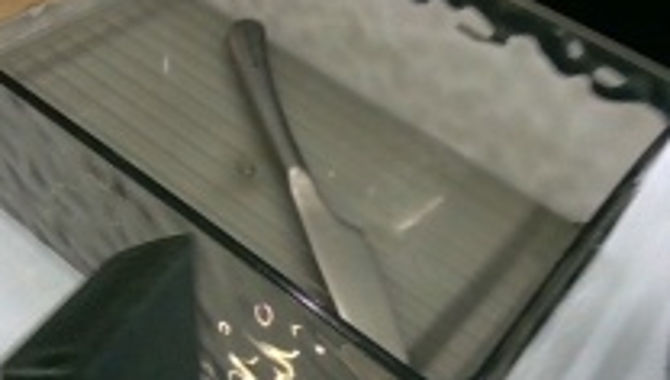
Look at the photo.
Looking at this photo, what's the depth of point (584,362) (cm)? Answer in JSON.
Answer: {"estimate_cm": 24.0}
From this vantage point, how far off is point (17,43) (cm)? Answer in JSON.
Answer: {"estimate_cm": 32.5}
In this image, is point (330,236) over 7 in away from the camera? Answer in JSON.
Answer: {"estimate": true}
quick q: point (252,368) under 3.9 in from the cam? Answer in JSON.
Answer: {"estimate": false}
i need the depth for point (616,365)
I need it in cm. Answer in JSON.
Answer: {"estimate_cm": 24.1}
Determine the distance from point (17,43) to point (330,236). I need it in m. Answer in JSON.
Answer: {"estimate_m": 0.171}
